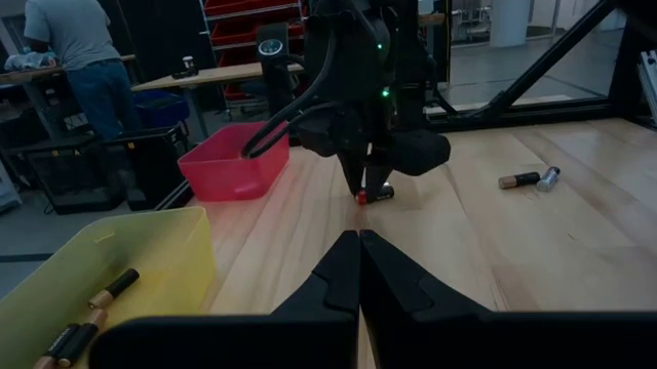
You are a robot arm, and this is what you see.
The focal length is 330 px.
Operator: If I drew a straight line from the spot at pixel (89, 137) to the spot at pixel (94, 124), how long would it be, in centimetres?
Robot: Just about 11 cm.
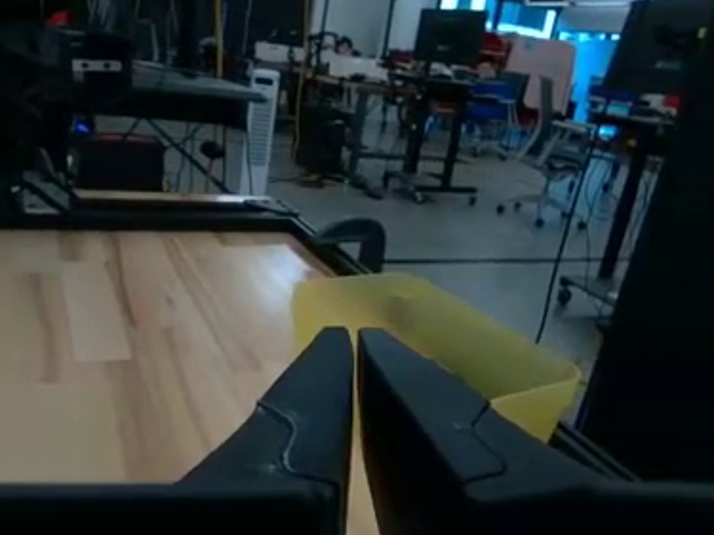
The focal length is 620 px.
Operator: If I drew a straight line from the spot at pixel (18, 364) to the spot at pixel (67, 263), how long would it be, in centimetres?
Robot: Just about 20 cm.
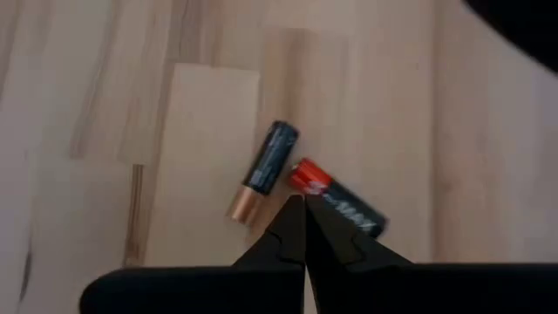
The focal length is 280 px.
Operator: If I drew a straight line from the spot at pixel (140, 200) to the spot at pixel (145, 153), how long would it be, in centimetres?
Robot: Just about 2 cm.
